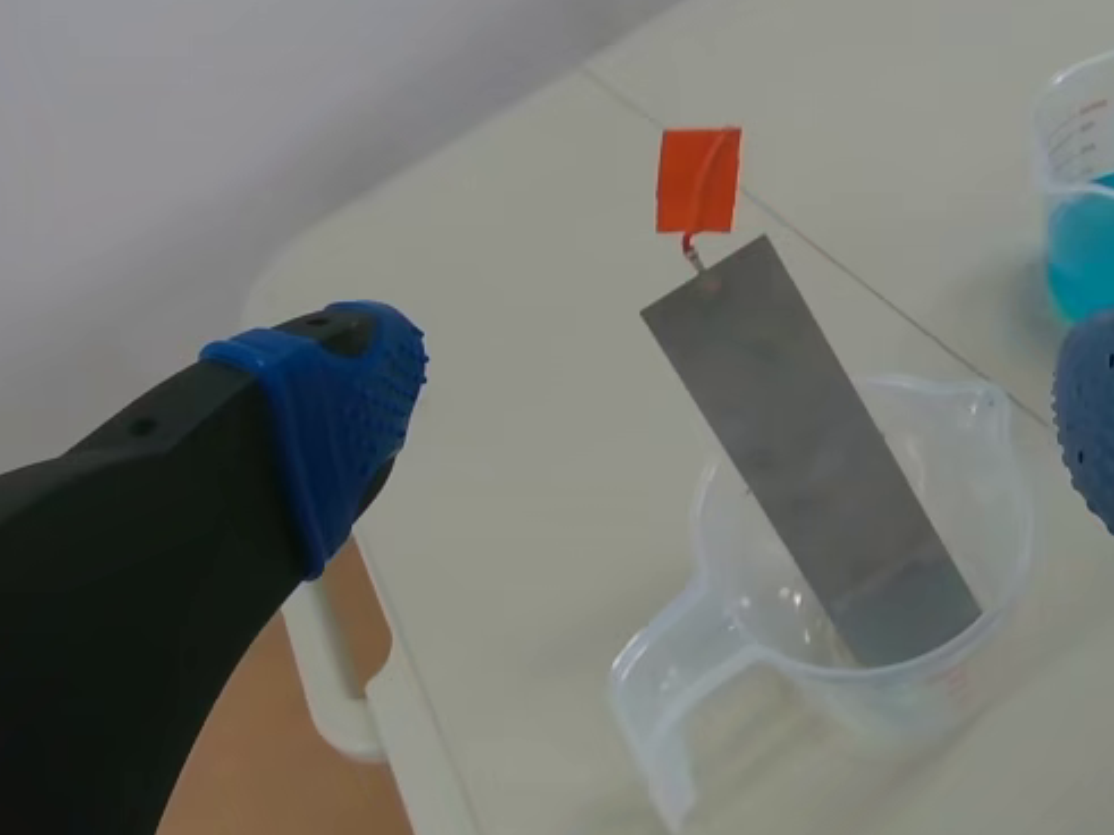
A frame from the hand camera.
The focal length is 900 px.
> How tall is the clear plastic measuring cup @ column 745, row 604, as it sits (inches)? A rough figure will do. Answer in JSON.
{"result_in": 3}
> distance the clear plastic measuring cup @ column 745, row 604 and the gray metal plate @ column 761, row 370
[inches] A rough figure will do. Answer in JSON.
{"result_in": 3}
